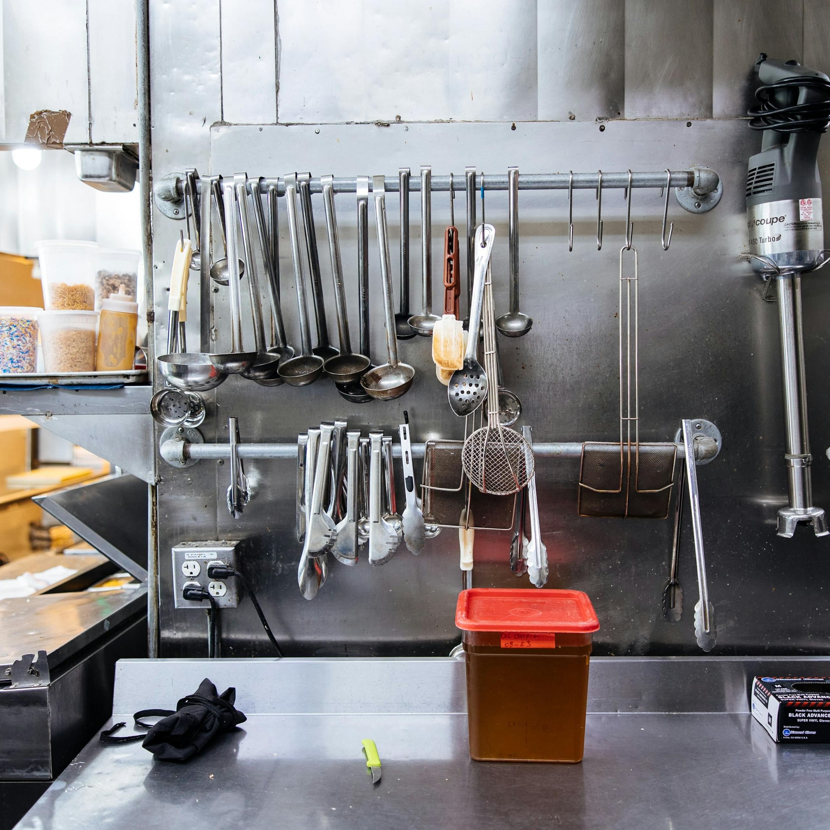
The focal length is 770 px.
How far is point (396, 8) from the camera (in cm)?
131.8
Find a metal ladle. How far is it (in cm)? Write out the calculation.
Position in the image: (363, 292)
Edge pixels: (356, 402), (366, 176)
Span in pixels = sqrt((366 - 356)**2 + (402 - 176)**2) = 226 px
True span ~ 37.7 cm
Depth = focal length * true span / span in pixels = 770 * 37.7 / 226 = 128.4 cm
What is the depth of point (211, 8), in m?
1.333
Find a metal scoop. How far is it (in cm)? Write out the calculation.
Position in the image: (392, 370)
Edge pixels: (380, 176), (389, 399)
Span in pixels = sqrt((389 - 380)**2 + (399 - 176)**2) = 223 px
True span ~ 37.1 cm
Depth = focal length * true span / span in pixels = 770 * 37.1 / 223 = 128.1 cm
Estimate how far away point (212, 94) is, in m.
1.343
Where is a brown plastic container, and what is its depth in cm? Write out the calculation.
Position in the image: (527, 672)
Edge pixels: (523, 589), (530, 760)
Span in pixels = sqrt((530 - 523)**2 + (760 - 589)**2) = 171 px
True span ~ 24.9 cm
Depth = focal length * true span / span in pixels = 770 * 24.9 / 171 = 112.1 cm
